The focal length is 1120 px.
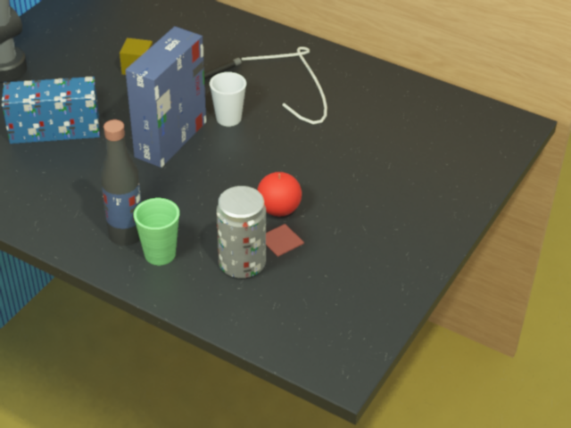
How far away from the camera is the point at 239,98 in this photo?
2.046 m

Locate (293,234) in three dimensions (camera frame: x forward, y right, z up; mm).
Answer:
(1879, 14, -34)

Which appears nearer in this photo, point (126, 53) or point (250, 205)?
point (250, 205)

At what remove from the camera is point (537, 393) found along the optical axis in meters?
2.601

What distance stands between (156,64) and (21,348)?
1.054m

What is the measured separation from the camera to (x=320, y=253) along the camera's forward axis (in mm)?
1850

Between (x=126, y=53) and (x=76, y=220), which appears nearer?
(x=76, y=220)

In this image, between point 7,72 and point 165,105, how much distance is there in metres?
0.409

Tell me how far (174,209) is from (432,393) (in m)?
1.045

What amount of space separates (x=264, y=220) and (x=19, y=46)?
803 mm

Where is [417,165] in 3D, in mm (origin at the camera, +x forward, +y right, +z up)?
(2015, 237, 88)

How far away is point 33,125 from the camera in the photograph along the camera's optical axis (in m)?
2.020

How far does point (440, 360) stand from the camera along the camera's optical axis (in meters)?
2.668

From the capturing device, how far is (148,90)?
1889 mm

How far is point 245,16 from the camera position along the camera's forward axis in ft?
7.726

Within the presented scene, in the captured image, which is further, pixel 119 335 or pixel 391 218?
pixel 119 335

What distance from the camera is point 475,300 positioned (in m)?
2.624

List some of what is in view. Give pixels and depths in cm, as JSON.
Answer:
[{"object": "box", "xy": [51, 110], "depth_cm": 200.2}, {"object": "jar", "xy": [241, 232], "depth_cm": 172.8}]
